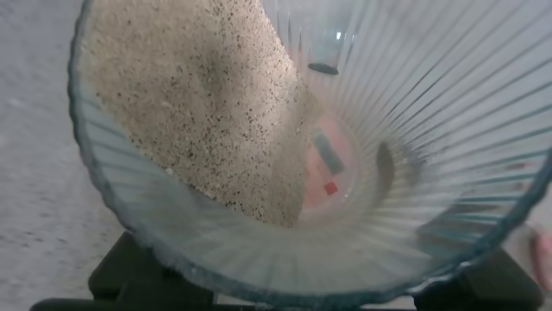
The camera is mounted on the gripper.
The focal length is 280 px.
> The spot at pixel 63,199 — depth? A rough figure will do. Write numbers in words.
twenty centimetres
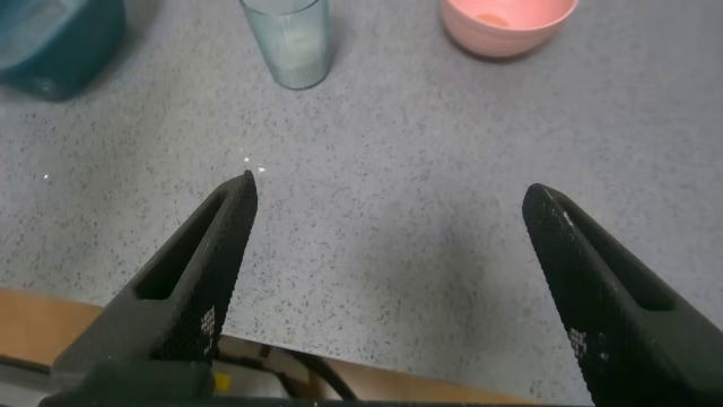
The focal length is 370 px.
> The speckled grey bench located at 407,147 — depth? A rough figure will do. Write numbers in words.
thirty-nine centimetres
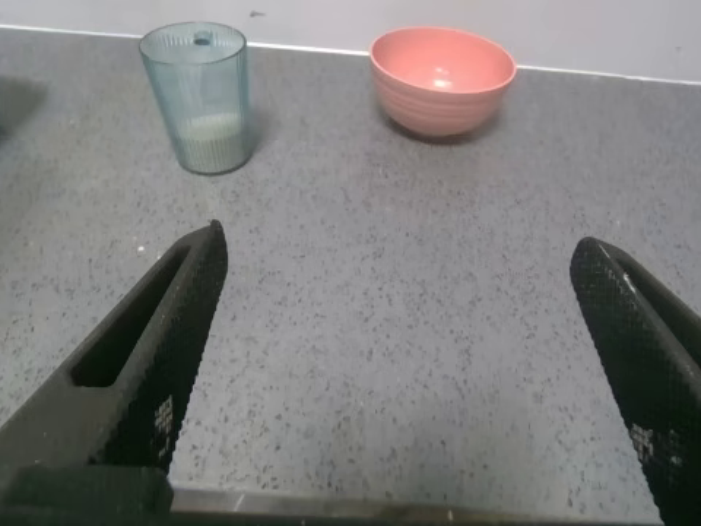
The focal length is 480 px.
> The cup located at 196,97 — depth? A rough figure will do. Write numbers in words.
thirty-eight centimetres
